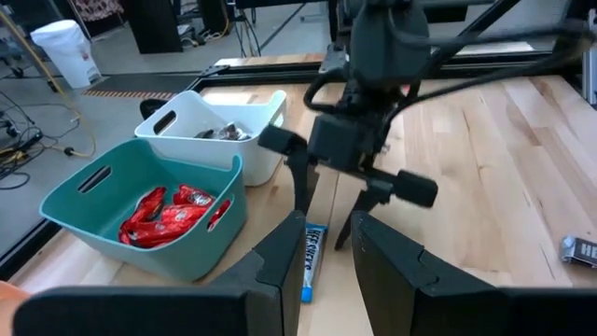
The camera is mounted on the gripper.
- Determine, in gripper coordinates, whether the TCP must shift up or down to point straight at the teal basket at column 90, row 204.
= down
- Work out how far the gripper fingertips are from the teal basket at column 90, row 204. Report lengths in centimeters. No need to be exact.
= 38
